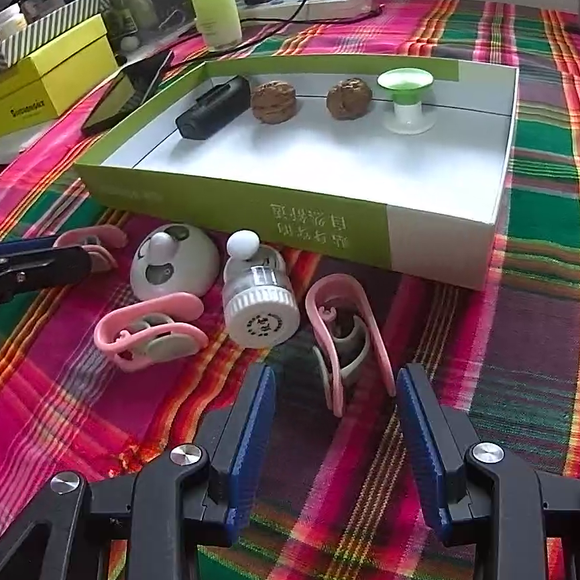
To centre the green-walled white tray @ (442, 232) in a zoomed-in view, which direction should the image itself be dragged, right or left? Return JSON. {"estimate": "left"}
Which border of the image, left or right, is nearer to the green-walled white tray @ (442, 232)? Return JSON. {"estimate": "right"}
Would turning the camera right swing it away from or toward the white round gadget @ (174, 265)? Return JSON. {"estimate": "away from"}
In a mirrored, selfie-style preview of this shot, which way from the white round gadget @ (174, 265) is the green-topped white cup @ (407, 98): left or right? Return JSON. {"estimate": "left"}
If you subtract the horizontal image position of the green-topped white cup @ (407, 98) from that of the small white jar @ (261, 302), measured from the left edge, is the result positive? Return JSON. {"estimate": "no"}
